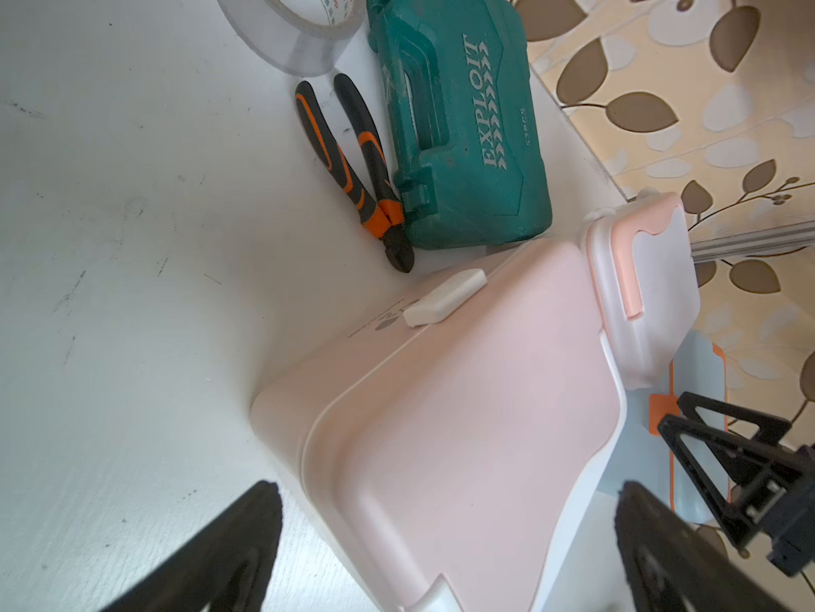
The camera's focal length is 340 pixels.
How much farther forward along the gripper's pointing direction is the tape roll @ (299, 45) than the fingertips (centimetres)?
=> 23.5 cm
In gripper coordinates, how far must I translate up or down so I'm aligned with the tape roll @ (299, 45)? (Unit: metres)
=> 0.133 m up
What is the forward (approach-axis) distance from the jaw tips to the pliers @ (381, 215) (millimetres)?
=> 231 mm
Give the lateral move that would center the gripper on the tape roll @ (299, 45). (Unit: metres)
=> 0.108 m to the left
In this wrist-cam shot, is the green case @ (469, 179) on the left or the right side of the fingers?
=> right
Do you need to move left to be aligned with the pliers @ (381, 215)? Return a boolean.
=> true
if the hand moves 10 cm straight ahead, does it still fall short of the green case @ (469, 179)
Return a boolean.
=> true
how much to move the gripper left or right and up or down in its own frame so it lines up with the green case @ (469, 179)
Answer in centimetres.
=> 1.9 cm to the right; 4.2 cm up
